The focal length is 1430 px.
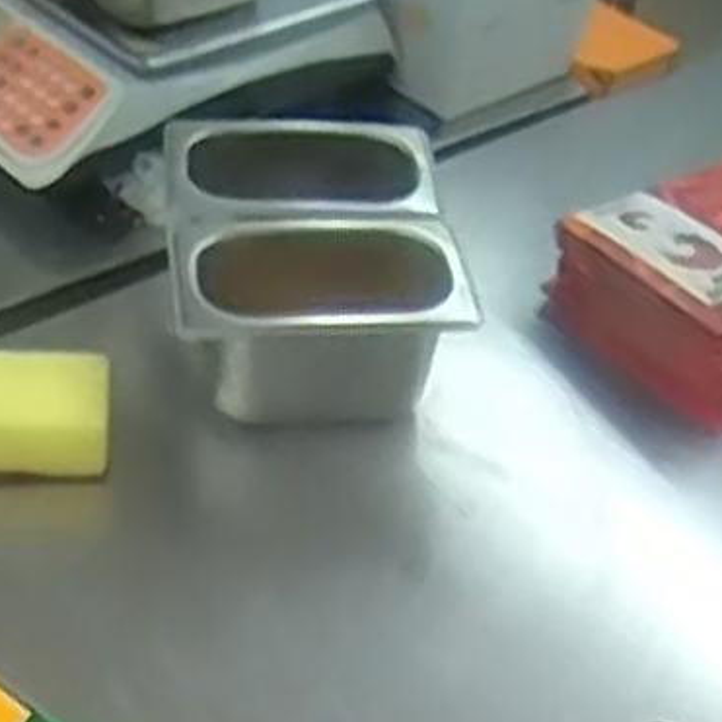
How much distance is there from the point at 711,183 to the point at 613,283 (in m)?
0.139

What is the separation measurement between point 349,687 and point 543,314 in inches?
14.24

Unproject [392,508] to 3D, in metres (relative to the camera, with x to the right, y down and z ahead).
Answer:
(0.019, 0.090, 0.870)

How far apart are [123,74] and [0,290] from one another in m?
0.183

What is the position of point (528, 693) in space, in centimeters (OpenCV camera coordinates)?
(9.1, 18.1, 77.8)

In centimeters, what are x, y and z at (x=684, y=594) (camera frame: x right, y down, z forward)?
(21.6, 15.6, 95.9)

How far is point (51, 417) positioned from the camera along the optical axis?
829 mm

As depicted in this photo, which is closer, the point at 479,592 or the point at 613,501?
the point at 479,592

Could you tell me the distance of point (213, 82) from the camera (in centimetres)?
104.0

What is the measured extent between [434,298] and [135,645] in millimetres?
291

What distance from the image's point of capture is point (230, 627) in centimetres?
76.5

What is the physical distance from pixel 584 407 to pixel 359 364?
0.634 ft

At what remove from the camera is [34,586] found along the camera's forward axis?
0.787 metres

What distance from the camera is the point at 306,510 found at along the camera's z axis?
851 millimetres

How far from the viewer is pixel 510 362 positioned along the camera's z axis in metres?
1.012

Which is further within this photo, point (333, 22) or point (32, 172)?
point (333, 22)

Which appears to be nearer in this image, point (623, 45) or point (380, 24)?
point (380, 24)

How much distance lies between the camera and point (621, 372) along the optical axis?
96.4 cm

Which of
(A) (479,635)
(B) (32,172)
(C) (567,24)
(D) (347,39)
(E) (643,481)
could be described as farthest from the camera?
(C) (567,24)

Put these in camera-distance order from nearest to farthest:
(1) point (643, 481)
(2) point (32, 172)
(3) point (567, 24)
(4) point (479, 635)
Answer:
(4) point (479, 635) < (1) point (643, 481) < (2) point (32, 172) < (3) point (567, 24)

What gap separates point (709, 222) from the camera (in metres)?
1.016

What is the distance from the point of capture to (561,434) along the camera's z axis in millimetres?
981

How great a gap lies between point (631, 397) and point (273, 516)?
266mm
